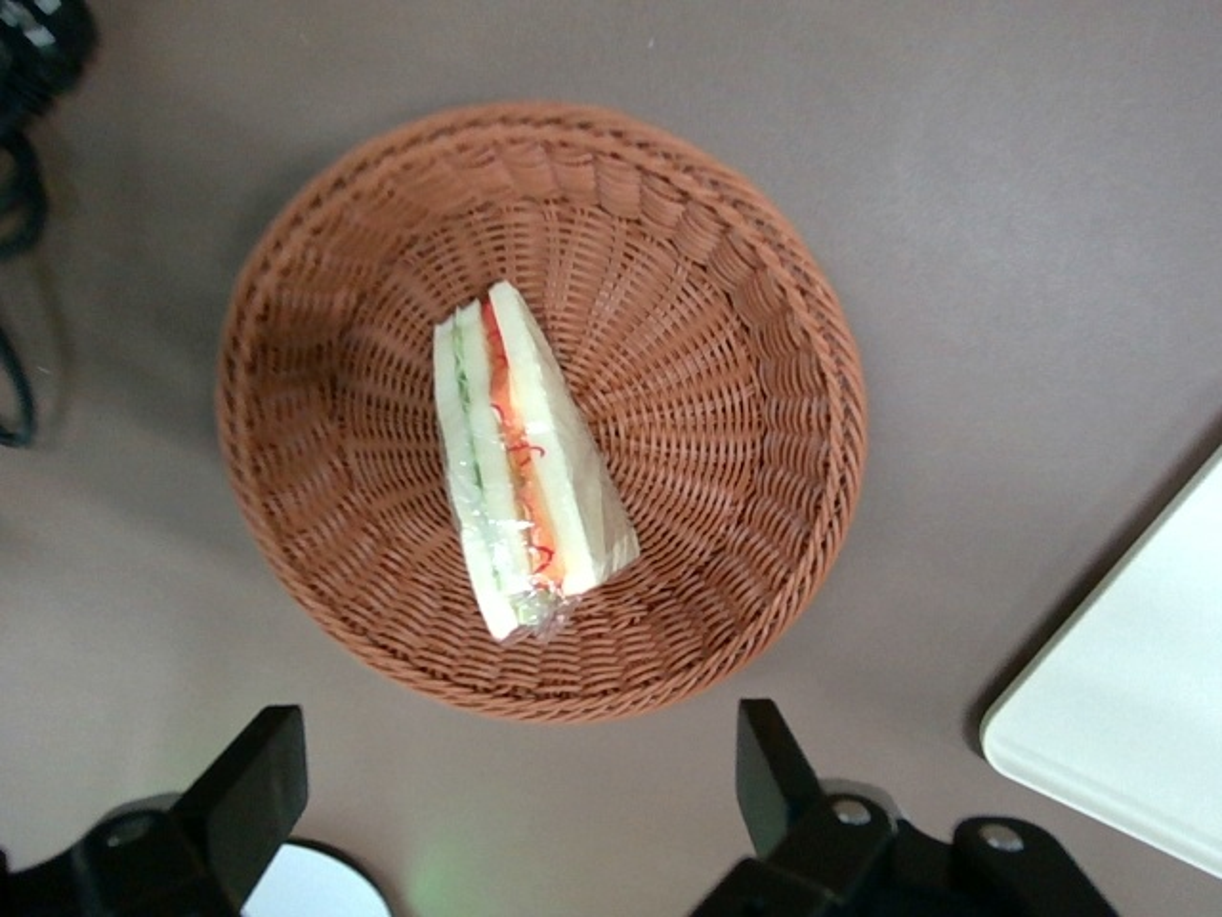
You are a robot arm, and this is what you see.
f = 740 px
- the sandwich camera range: 0.293 m
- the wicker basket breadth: 0.286 m
